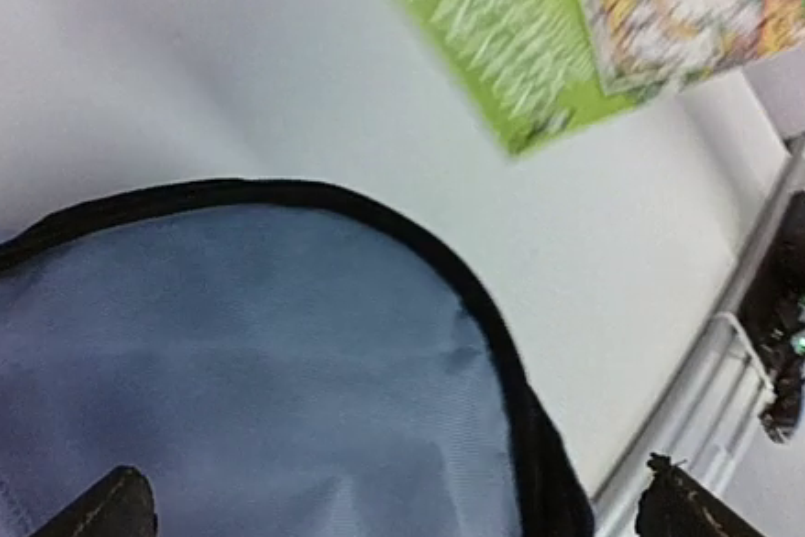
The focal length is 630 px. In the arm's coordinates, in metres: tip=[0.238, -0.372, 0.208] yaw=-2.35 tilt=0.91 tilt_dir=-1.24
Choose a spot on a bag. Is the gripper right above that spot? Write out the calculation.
Bag: at (275, 345)
Spot straight below the gripper: (257, 455)
Gap right in the picture ≈ 0.002 m
Gap up in the picture ≈ 0.032 m
Picture right, in the arm's axes = (cos(yaw), sin(yaw)) = (cos(-2.35), sin(-2.35)) = (-0.703, -0.711)
Picture up, in the arm's axes = (-sin(yaw), cos(yaw)) = (0.711, -0.703)
Move = gap right · picture right + gap up · picture up = 0.002 · (-0.703, -0.711) + 0.032 · (0.711, -0.703) = (0.021, -0.024) m
Goal = tip + move = (0.238, -0.372) + (0.021, -0.024) = (0.259, -0.396) m
Distance to move = √(0.021² + (-0.024)²) = 0.032 m
Lined up (within 0.02 m)? 0.032 ≥ 0.02, so no
